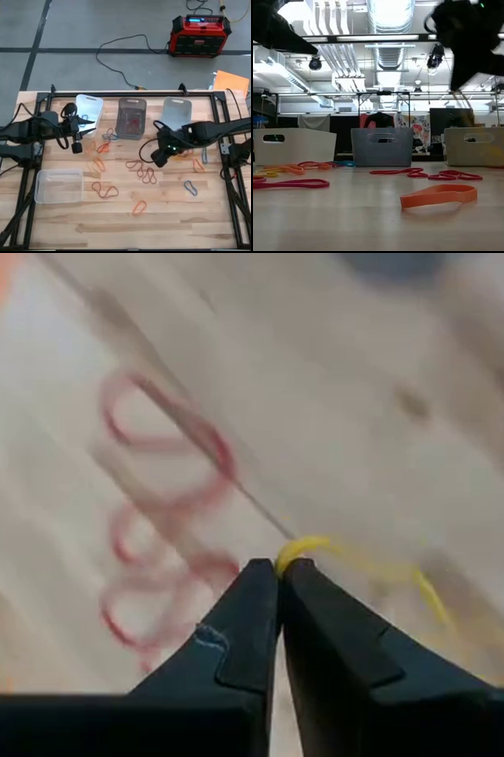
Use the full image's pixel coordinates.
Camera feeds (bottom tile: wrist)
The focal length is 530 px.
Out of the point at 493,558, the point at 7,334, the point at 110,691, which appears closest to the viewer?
the point at 493,558

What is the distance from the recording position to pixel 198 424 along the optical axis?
0.260 meters

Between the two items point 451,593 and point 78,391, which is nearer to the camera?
point 451,593

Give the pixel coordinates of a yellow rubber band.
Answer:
(371, 568)

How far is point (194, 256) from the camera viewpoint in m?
0.265

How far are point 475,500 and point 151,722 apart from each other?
0.733 feet

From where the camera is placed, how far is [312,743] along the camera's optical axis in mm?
84

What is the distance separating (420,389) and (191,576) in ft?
0.454

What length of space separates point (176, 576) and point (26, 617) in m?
0.087

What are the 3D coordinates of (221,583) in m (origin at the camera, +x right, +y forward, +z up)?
(-0.015, 0.254, -0.037)

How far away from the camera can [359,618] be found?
0.079 m

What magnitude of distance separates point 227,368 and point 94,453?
0.082m

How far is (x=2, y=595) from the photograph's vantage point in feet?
0.917

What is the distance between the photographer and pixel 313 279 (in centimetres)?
25.1

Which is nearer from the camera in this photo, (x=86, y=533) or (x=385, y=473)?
(x=385, y=473)

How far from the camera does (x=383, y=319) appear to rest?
0.243 meters

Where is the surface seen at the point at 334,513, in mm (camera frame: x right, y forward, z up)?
(38, 244, -4)

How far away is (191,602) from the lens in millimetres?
257
